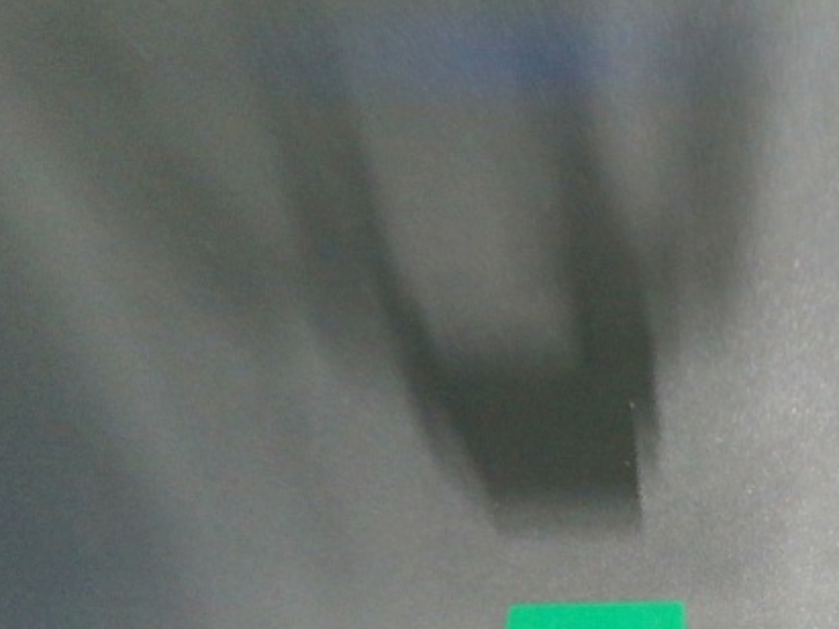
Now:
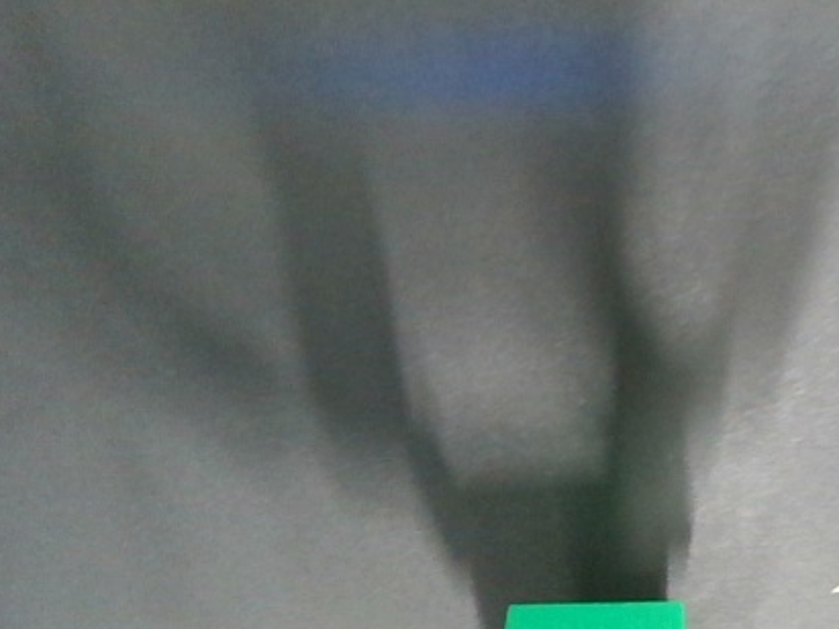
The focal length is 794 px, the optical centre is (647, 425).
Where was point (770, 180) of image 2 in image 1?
[700, 584]
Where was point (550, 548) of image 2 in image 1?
out of view
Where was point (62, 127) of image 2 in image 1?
[306, 594]
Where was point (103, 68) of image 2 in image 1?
[327, 569]
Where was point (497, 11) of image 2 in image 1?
[530, 529]
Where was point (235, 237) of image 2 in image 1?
out of view
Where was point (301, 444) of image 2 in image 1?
out of view
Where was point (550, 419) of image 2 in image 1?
out of view
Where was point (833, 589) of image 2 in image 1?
out of view
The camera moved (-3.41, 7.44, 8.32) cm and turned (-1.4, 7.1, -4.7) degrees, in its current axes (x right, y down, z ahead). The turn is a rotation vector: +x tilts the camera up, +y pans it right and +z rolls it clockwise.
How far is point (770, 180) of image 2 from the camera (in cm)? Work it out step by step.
In image 1: (700, 584)
Lens distortion: small
Corrected for the turn = (700, 584) rotated by (1.4, -7.1, 4.7) degrees = (589, 564)
Disparity in y = 564 - 180 = 384 px
Pixels from centre = 564 - 425 = 139 px
Depth = (focal length * move down - pixels from centre * move ahead) / disparity = (794 * 7.44 - 139 * 8.32) / 384 = (5907.36 - 1156.48) / 384 = 4750.88 / 384 = 12.4 cm
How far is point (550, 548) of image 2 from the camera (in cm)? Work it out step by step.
In image 1: out of view, so can't triangulate
Depth ≈ 16.4 cm
